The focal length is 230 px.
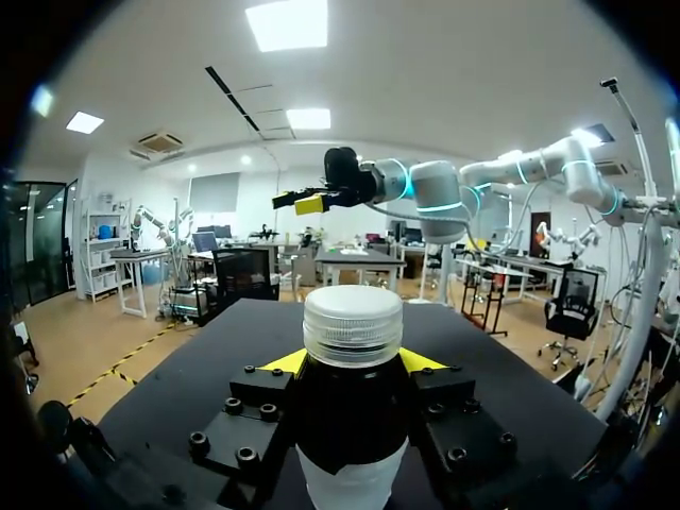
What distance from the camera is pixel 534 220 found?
4.35 meters

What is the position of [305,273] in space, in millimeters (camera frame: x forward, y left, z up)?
(3704, 690, -191)

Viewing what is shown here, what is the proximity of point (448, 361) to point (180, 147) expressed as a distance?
454.4cm

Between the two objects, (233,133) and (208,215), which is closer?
(233,133)

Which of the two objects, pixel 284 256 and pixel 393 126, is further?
pixel 284 256

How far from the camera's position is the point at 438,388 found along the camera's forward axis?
0.07 m

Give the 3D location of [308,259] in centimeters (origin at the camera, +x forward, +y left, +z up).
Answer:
(365.1, 62.6, 3.8)

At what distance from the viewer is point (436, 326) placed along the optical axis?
52.1 centimetres

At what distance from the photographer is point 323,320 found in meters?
0.08

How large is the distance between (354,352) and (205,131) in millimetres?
3818

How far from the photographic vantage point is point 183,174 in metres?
3.94

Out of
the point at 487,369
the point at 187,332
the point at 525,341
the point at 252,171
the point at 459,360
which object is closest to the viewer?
the point at 487,369

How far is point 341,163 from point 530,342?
3.02 meters

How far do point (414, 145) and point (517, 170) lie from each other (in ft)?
11.15

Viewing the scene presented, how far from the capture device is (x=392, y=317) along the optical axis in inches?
3.13

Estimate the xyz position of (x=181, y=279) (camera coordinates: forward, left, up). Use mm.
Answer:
(1997, 1835, -198)

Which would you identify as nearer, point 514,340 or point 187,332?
point 187,332

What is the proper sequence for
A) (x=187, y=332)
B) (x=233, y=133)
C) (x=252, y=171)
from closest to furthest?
1. (x=187, y=332)
2. (x=233, y=133)
3. (x=252, y=171)

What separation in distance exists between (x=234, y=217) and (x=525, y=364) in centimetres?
507.4

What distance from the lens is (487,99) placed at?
162.3 centimetres

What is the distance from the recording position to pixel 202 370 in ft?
0.92

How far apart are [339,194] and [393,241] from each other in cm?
433.4

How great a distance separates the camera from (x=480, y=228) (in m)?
4.60
